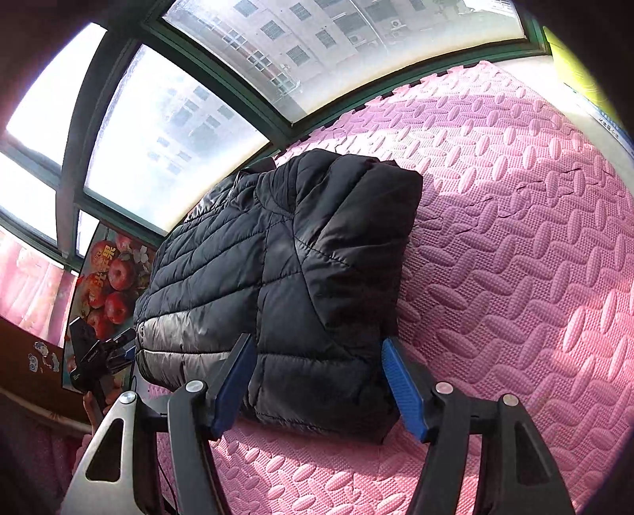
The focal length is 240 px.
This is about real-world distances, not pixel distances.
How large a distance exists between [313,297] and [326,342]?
21 mm

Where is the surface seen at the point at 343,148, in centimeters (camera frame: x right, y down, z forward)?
(2.7, -14.6, 26.6)

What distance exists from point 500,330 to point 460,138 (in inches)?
6.31

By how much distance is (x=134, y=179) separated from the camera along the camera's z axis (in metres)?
0.461

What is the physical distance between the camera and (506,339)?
0.098m

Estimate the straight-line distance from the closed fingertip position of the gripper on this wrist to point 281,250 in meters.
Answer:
0.052

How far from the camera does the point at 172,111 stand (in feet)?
1.084

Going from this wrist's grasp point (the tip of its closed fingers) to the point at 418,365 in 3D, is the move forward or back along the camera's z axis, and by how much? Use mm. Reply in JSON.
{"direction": "back", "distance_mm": 46}

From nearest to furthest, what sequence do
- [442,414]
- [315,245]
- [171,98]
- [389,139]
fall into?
[442,414], [315,245], [389,139], [171,98]

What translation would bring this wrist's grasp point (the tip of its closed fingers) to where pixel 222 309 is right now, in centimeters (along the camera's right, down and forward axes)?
(-6.4, -1.1, 1.6)

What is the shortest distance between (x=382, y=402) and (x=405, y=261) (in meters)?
0.096

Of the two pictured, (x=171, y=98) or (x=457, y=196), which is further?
(x=171, y=98)

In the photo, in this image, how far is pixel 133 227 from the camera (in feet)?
1.685

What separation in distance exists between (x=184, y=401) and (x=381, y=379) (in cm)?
7.9

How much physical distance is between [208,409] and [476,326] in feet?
0.435

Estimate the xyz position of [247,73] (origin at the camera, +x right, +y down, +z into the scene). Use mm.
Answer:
(-121, -322, 291)

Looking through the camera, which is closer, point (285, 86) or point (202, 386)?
point (202, 386)

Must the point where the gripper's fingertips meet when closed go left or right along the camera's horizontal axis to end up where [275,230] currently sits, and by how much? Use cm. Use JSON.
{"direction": "left", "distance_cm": 2.9}

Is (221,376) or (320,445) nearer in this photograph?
(221,376)

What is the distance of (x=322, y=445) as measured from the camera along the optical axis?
140mm

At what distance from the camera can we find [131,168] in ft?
1.415

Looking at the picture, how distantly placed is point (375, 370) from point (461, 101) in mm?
263

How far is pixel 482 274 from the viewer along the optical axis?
0.393 feet

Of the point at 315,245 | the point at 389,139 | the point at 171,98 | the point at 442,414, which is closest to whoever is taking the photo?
the point at 442,414

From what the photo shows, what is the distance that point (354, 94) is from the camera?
310mm

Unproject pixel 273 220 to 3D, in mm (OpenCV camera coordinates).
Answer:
(-31, -32, 154)

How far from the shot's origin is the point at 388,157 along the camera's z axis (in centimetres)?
21.0
